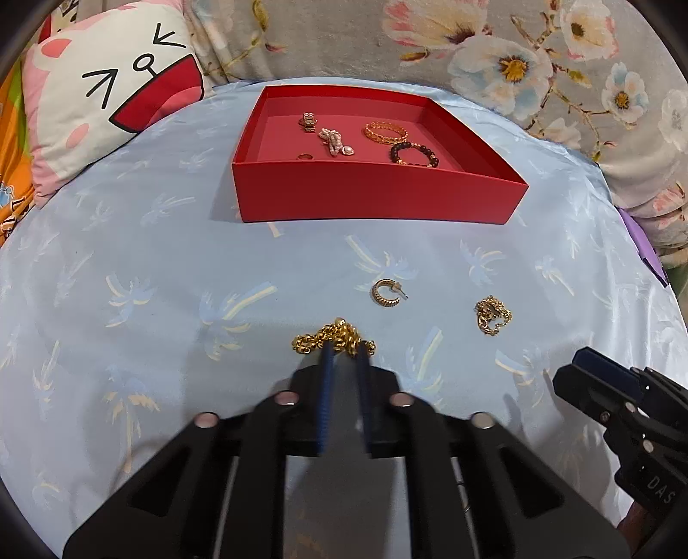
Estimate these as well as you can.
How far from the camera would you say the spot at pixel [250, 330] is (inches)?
The spot at pixel [250, 330] sits about 5.1 inches away.
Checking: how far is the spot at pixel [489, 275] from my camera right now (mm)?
It's roughly 177 millimeters from the lens.
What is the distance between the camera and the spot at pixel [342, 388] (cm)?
Estimated at 11.9 centimeters.
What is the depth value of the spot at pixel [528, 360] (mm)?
I'd say 136 millimeters.
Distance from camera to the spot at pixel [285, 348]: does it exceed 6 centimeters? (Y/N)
Y
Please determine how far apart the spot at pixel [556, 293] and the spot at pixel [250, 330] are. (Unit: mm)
The distance is about 239 millimeters.
